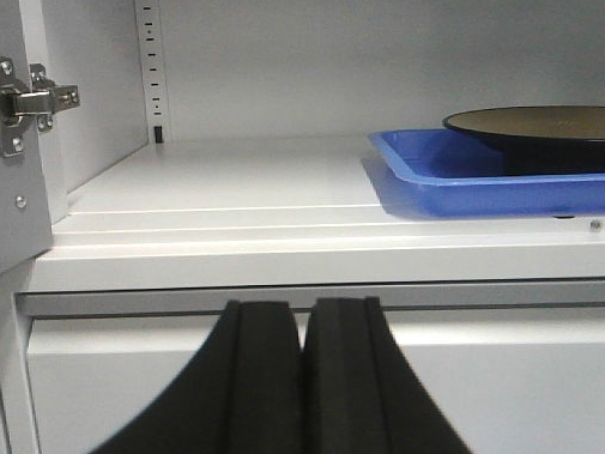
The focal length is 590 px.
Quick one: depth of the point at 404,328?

Around 41.4 cm

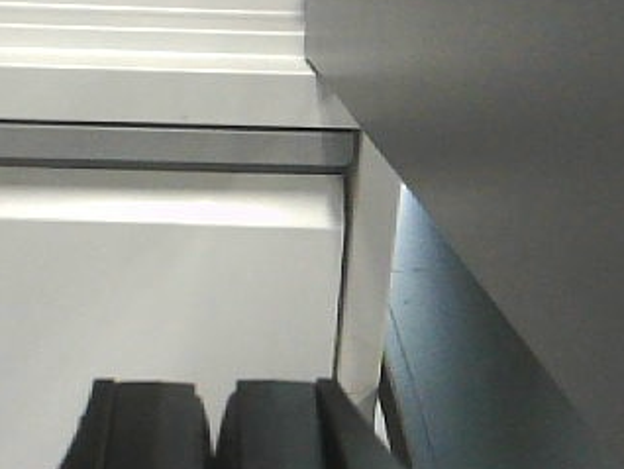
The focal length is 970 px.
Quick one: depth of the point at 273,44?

Around 42.9 cm

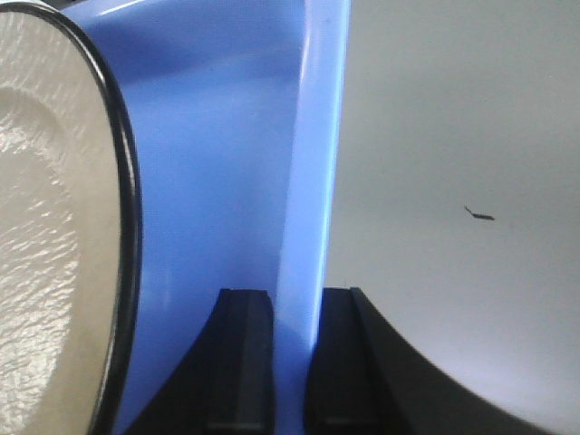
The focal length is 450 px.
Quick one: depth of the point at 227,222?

Around 16.6 cm

